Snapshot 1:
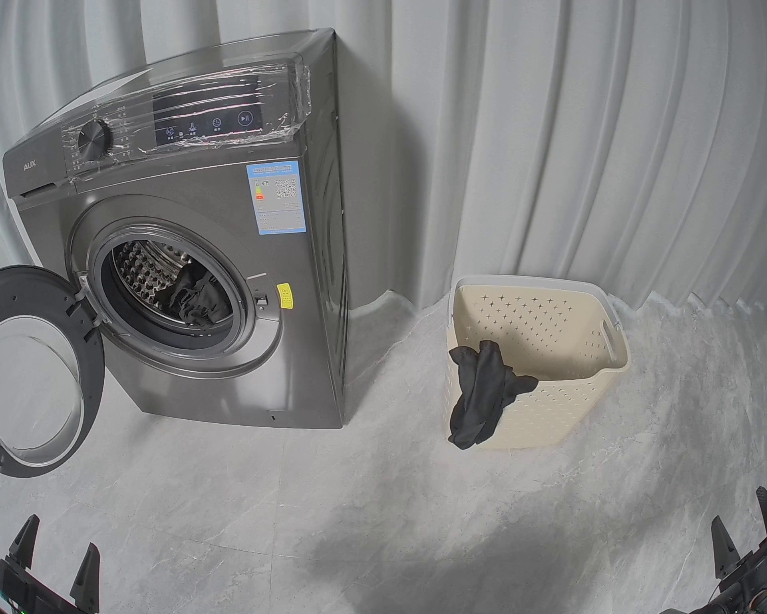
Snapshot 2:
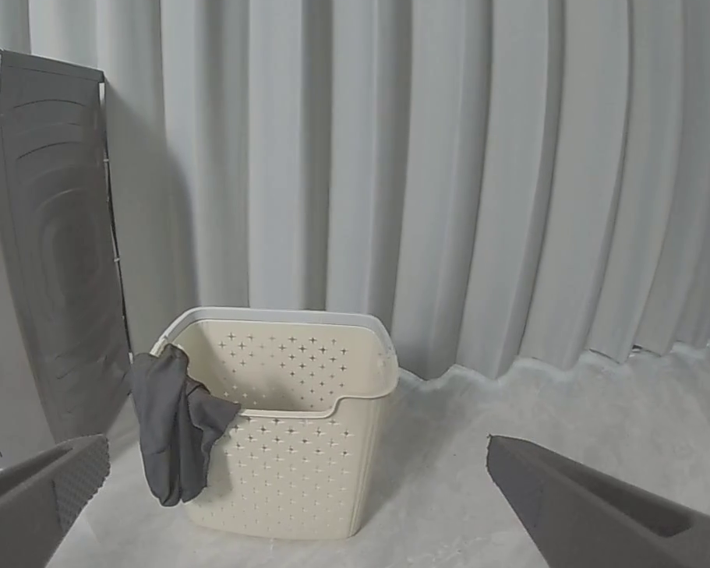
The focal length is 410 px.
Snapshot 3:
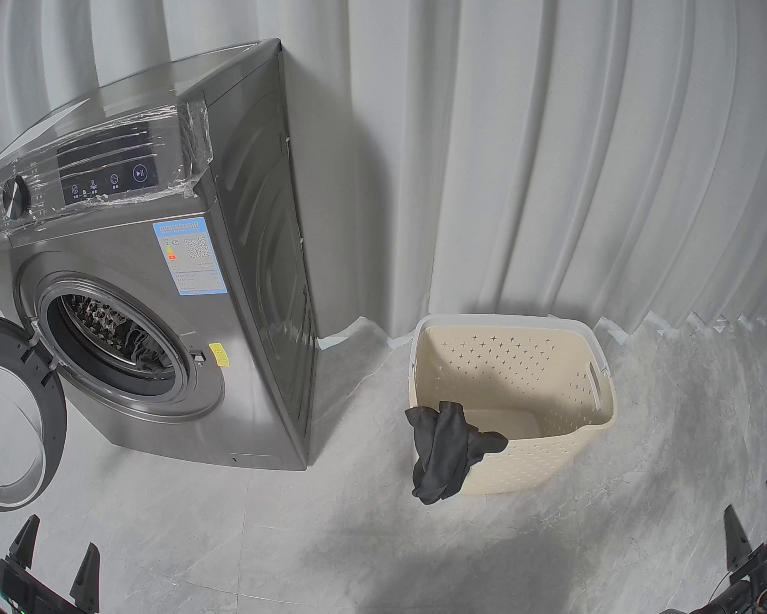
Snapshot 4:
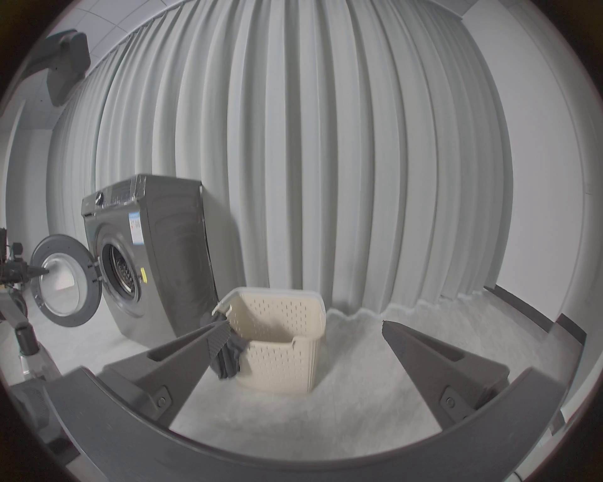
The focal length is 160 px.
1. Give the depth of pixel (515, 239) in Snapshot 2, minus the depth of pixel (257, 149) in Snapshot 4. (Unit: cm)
24.7
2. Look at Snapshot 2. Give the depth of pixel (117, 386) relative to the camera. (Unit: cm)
89.6
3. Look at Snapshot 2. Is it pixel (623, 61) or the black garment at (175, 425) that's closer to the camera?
black garment at (175, 425)
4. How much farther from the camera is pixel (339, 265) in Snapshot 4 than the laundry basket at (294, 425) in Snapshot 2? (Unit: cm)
33.3
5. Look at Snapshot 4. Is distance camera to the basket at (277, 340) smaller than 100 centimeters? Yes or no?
Yes
